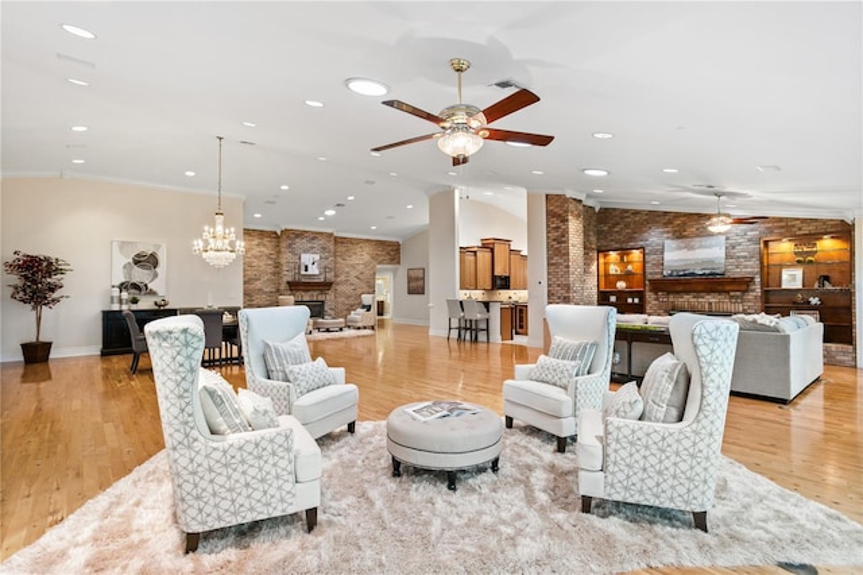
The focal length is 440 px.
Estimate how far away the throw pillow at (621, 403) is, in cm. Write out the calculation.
Edge pixels: (604, 401), (643, 401)
Real span ≈ 22.6 cm
Span in pixels = 643 - 604 = 39 px
Depth = focal length · real span / span in pixels = 440 · 22.6 / 39 = 255.0 cm
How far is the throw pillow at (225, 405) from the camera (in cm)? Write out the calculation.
Edge pixels: (203, 368), (232, 433)
Real span ≈ 37.8 cm
Span in pixels = √((232 - 203)² + (433 - 368)²) = 71 px
Depth = focal length · real span / span in pixels = 440 · 37.8 / 71 = 234.3 cm
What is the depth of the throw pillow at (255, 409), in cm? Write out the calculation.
Edge pixels: (246, 388), (262, 429)
Real span ≈ 24.7 cm
Span in pixels = √((262 - 246)² + (429 - 388)²) = 44 px
Depth = focal length · real span / span in pixels = 440 · 24.7 / 44 = 247.0 cm
